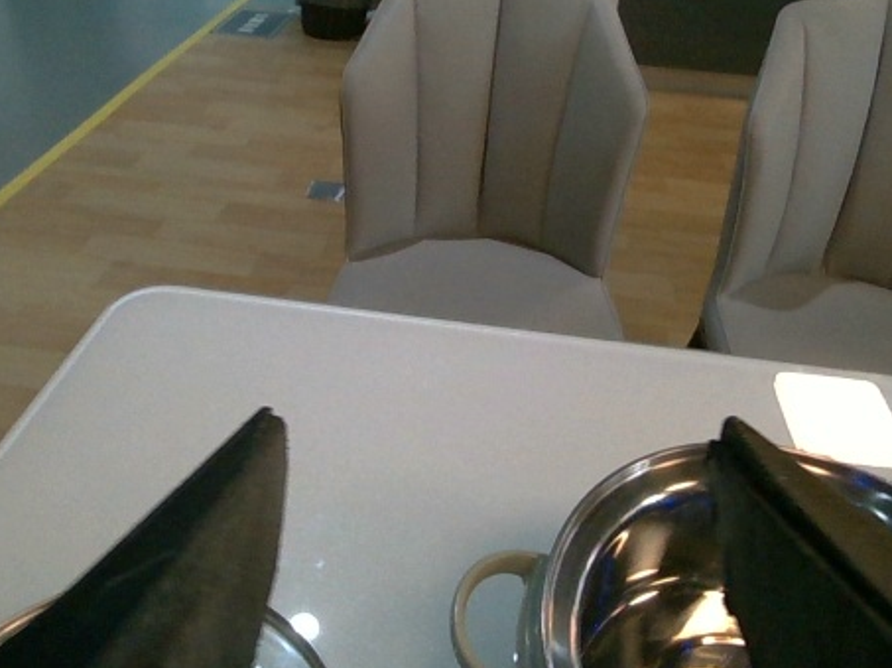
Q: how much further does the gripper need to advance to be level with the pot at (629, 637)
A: 16.7cm
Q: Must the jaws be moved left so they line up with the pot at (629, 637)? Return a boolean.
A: false
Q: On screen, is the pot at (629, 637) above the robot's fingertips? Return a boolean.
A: false
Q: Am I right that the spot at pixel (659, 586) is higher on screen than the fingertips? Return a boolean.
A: false
